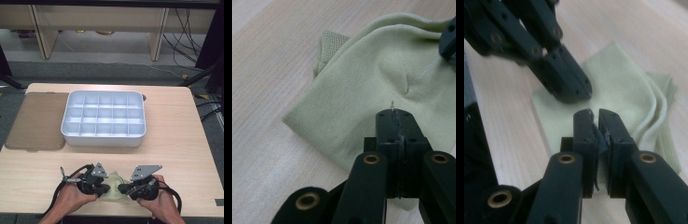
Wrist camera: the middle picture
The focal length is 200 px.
How far is the spot at pixel (243, 74) from me, looking through this camera? Reply in plain English. Roughly 13.2 cm.
How far is the pale yellow-green knitted cloth seen at (384, 79) from me, looking through this camera? Reply in plain English. Roughly 11.0 cm.
How far is the spot at pixel (453, 60) from me, looking through this camera? Reply in plain English. Roughly 8.3 cm.
How far is the spot at pixel (233, 18) from me, looking through this camera? Reply in plain English. Roughly 14.4 cm.
How far is the spot at pixel (240, 150) from me, looking through this camera? Reply in plain English. Roughly 11.8 cm.
How far is the spot at pixel (241, 80) from me, looking through this camera? Reply in plain English. Roughly 13.0 cm.
